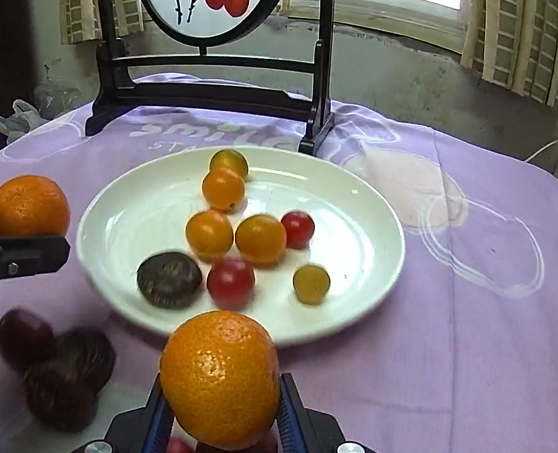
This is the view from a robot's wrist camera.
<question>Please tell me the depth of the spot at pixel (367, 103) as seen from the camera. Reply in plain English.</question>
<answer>103.8 centimeters, roughly.</answer>
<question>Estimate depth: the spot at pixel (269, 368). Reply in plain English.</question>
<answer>It's 10.1 centimeters away.</answer>
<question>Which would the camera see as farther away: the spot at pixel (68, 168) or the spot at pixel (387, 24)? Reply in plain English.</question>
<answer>The spot at pixel (387, 24) is deeper.</answer>
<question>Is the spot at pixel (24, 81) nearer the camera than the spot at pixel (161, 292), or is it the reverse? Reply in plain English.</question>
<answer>The spot at pixel (161, 292) is closest.</answer>
